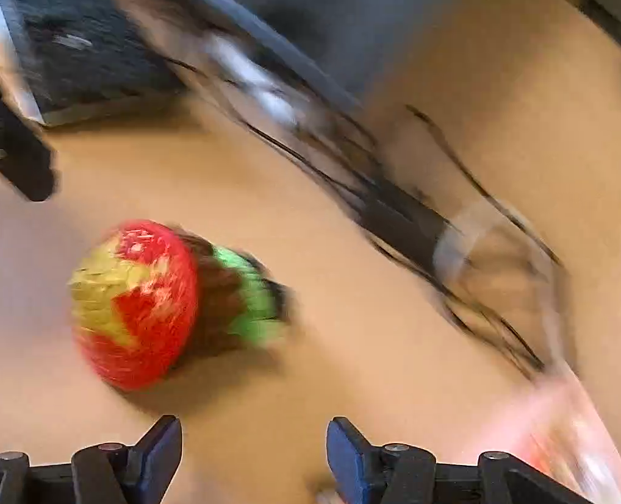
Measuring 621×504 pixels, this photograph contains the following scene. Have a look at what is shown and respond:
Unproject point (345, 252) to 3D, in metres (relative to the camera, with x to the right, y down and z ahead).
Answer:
(0.029, 0.000, 0.375)

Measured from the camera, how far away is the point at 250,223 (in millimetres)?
332

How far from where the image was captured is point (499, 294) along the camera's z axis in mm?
439

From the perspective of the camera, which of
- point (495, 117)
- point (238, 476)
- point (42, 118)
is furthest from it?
point (495, 117)

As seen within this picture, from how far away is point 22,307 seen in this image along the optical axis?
189 mm

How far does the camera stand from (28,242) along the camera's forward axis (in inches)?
8.48

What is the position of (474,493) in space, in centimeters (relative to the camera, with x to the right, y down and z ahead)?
(3.7, 4.9, 8.2)

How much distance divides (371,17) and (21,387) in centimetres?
34.4

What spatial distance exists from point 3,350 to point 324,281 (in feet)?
0.726

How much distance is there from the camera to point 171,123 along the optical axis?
14.51 inches

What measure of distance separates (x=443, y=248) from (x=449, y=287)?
54 mm

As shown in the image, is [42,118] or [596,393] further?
[596,393]

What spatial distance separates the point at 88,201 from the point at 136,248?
0.373 feet

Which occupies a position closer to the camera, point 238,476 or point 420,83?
point 238,476

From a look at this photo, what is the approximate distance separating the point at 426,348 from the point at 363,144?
24.3cm

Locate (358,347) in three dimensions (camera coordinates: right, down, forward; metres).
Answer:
(0.033, 0.064, 0.305)

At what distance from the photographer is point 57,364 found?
0.181 meters

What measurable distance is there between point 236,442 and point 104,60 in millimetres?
296

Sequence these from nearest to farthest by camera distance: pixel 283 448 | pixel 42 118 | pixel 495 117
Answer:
pixel 283 448
pixel 42 118
pixel 495 117

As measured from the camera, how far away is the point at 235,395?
0.740 feet

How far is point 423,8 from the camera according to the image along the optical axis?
30.2 cm

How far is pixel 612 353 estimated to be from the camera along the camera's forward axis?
37.0 cm

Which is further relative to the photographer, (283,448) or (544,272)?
(544,272)
